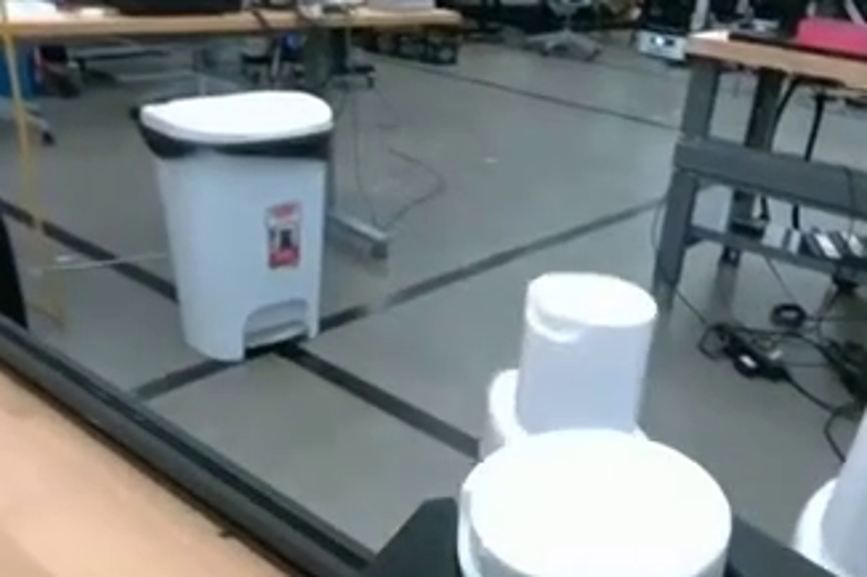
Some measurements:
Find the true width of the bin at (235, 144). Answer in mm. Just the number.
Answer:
365
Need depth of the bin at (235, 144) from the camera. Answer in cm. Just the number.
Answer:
189.2
